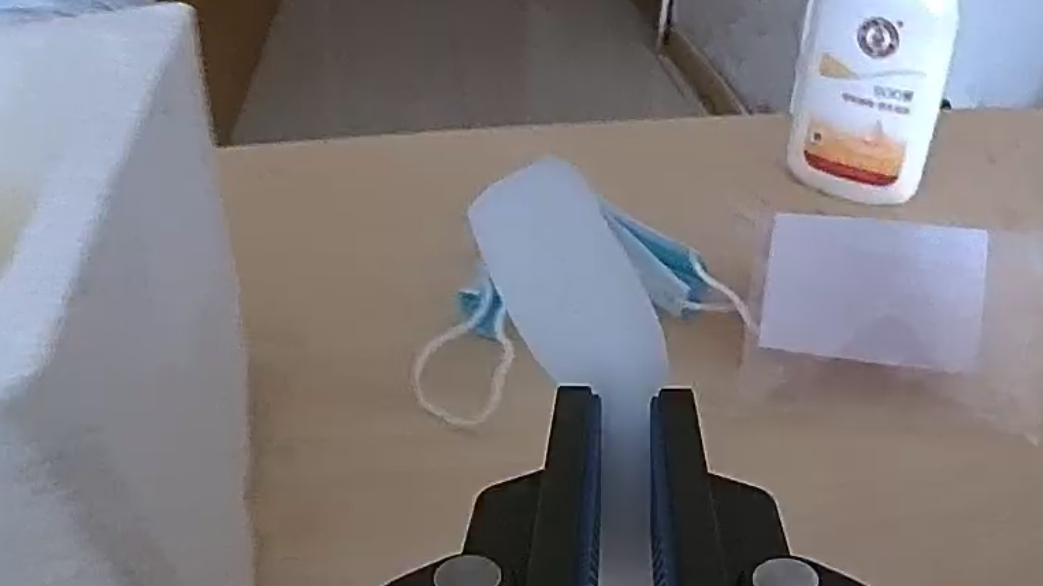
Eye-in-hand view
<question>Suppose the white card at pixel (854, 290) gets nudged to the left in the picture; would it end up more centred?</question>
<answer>Yes</answer>
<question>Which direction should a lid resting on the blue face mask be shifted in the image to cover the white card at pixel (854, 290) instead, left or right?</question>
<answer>Right</answer>
